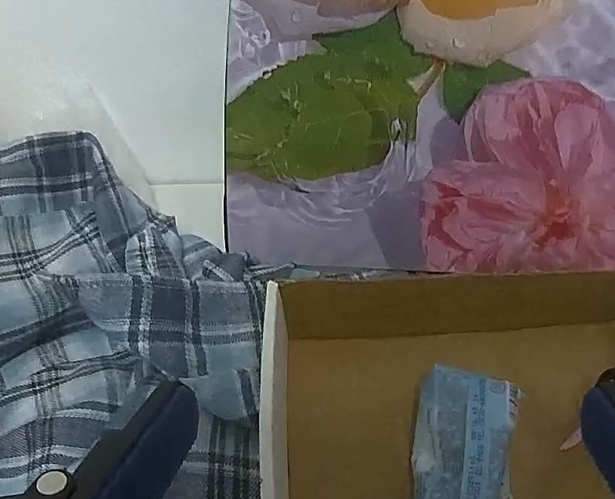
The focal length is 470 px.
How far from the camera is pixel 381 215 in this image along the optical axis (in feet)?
0.830

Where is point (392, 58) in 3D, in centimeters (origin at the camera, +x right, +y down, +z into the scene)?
(4.1, -9.7, 22.0)

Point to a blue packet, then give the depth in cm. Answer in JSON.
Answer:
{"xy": [467, 478], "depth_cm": 13.5}

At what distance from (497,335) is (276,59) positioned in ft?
0.590

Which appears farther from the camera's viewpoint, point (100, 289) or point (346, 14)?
point (346, 14)

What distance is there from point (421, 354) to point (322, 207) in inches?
3.79

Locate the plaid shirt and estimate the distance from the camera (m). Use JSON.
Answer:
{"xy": [13, 315], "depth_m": 0.189}

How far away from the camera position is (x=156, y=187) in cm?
35.9

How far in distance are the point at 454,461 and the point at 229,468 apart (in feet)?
0.297

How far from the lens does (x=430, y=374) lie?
17.7cm

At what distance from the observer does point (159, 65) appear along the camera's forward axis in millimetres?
300

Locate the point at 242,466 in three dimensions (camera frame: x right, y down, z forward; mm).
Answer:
(-29, 89, 176)

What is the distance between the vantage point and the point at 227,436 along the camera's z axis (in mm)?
185

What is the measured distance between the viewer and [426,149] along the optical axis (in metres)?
0.236

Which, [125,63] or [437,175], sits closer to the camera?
[437,175]

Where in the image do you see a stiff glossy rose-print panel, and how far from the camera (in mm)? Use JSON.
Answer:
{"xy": [467, 44], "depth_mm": 212}

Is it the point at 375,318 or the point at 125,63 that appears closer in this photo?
the point at 375,318

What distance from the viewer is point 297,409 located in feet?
0.619

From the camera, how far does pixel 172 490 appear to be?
165 millimetres

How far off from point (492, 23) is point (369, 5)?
6.5 cm

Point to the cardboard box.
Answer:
(278, 421)
